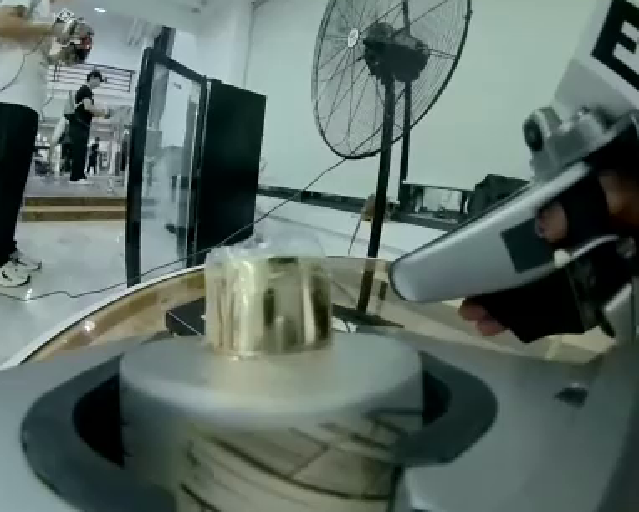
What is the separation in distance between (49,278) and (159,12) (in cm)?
354.2

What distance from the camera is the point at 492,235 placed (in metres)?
0.10

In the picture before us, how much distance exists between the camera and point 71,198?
181.6 centimetres

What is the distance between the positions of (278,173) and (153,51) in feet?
4.97

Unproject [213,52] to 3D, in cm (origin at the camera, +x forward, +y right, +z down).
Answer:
(216.6, -117.3, -237.9)

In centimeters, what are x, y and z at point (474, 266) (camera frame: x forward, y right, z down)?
(11.2, 7.1, 0.7)

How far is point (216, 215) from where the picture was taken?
1253 millimetres

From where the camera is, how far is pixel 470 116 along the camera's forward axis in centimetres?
115.6

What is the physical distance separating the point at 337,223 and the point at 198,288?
4.872 feet

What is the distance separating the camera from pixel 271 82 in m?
1.95

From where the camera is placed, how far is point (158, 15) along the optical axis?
1.89 meters

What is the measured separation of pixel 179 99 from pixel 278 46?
1.60 metres

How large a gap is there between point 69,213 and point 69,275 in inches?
57.47

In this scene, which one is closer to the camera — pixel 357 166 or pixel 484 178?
pixel 484 178

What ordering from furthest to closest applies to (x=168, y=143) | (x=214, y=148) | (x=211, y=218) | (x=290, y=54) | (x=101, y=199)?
(x=101, y=199)
(x=290, y=54)
(x=211, y=218)
(x=214, y=148)
(x=168, y=143)

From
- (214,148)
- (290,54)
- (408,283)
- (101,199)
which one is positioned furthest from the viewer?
(101,199)

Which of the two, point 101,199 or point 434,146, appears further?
point 101,199

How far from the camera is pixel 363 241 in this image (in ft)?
4.96

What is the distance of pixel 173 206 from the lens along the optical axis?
104.0cm

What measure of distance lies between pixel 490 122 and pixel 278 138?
1608 mm

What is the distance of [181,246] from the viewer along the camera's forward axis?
117.2 centimetres

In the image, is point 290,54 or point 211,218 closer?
point 211,218

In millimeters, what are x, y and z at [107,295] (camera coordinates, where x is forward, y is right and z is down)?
(902, -928, 223)
